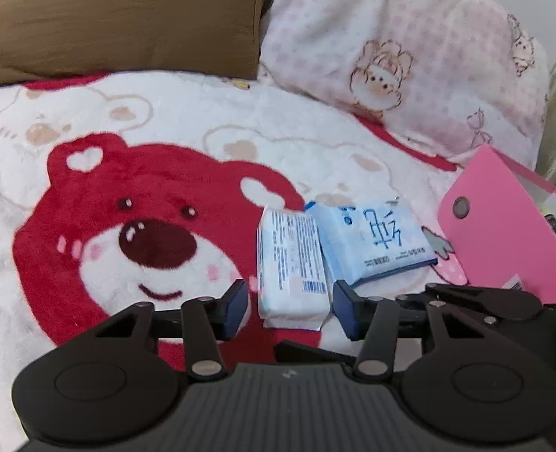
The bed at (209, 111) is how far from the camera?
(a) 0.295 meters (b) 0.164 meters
a
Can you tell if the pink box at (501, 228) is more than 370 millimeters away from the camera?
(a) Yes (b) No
b
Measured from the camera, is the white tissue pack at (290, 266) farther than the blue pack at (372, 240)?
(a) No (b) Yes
a
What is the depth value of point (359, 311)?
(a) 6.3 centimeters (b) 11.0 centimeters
b
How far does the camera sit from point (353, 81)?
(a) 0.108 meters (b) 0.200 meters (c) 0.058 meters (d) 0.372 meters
d
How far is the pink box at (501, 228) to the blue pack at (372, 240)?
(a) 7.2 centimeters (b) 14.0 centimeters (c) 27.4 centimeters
b
